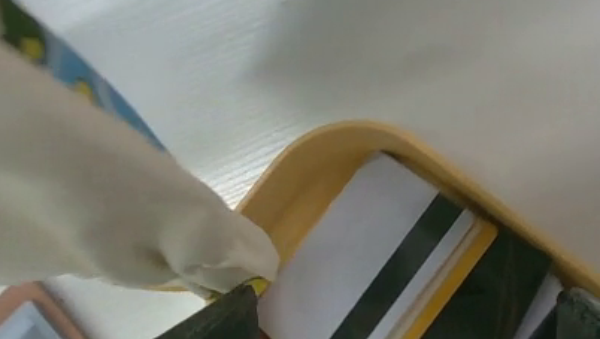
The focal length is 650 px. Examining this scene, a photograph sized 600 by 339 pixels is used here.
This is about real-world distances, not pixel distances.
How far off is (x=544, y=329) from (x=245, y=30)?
0.606ft

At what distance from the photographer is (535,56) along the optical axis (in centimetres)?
26.7

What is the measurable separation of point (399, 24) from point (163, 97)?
0.11 metres

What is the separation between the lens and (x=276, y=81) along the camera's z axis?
0.30m

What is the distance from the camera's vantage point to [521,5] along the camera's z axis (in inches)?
10.76

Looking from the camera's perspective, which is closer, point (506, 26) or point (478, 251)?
point (478, 251)

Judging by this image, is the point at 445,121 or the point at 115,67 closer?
the point at 445,121

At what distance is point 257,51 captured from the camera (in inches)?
11.93

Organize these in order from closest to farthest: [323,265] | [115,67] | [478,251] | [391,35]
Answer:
1. [478,251]
2. [323,265]
3. [391,35]
4. [115,67]

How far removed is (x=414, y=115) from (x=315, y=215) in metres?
0.06

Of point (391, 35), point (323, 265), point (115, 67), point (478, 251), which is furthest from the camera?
point (115, 67)

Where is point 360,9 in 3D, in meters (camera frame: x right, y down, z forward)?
(0.028, -0.071, 0.294)

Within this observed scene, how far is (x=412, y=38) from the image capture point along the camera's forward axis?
28.4 cm

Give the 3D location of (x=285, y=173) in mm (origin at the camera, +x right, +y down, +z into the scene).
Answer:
(-4, 2, 248)

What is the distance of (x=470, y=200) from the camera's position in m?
0.24

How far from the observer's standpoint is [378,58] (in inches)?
11.27

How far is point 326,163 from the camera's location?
25.7 cm

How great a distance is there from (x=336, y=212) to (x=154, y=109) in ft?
0.34

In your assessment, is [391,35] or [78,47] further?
[78,47]

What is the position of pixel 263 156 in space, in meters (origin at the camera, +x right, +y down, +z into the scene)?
(-0.014, -0.005, 0.291)

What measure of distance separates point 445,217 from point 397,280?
1.18 inches

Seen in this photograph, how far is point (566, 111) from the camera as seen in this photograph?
0.848 feet

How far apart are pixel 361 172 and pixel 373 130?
0.096ft
